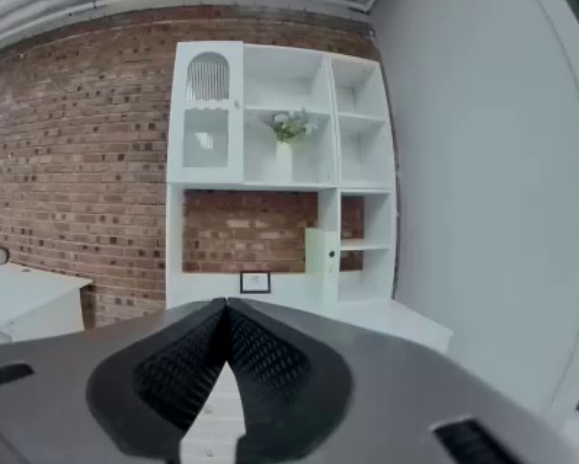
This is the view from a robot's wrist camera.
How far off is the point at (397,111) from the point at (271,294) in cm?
140.1 cm.
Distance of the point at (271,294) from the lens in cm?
111.8 cm.
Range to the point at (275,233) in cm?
123.0 cm.
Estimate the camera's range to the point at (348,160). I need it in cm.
123.4 cm.
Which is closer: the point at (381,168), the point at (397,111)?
The point at (381,168).
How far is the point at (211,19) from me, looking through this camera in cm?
99.1 cm.
